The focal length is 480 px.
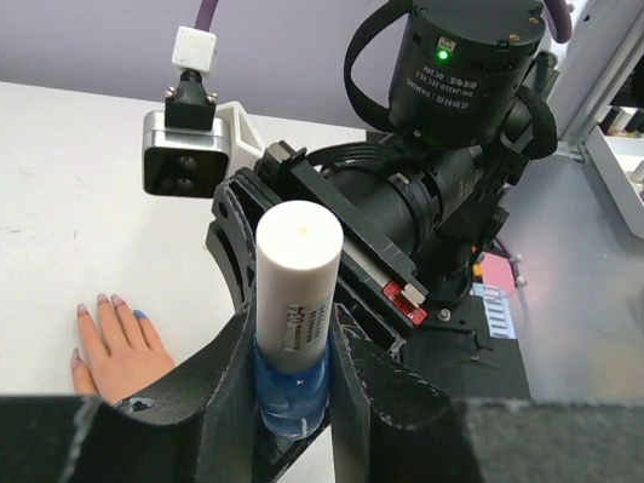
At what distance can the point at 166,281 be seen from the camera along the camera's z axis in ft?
1.695

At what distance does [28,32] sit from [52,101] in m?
0.119

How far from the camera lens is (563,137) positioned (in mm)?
784

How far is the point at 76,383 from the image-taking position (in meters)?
0.410

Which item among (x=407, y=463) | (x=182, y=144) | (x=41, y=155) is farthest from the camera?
(x=41, y=155)

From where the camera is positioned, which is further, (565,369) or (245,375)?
(565,369)

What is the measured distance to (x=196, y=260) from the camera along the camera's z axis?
54.0cm

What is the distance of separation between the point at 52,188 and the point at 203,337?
0.969 ft

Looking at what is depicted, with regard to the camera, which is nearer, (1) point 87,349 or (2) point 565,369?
(1) point 87,349

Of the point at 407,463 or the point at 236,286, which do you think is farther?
the point at 236,286

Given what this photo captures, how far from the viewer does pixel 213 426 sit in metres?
0.064

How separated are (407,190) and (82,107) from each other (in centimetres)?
64.4

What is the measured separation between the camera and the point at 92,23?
0.702 metres

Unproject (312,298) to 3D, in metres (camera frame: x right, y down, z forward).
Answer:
(-0.002, 0.011, 0.090)

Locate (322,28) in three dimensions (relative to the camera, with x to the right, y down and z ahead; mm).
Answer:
(0, -309, 698)

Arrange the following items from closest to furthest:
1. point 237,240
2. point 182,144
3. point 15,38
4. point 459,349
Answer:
1. point 237,240
2. point 182,144
3. point 459,349
4. point 15,38

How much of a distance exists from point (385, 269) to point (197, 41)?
0.448 ft

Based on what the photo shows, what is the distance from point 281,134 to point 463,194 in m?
0.495

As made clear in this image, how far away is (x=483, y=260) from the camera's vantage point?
0.598m

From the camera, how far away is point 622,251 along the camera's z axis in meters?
0.638

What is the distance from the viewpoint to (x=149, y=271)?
52.2 cm

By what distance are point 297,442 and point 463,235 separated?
1.197 feet

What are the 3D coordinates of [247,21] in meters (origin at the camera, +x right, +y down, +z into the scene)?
(-0.109, -0.320, 0.694)
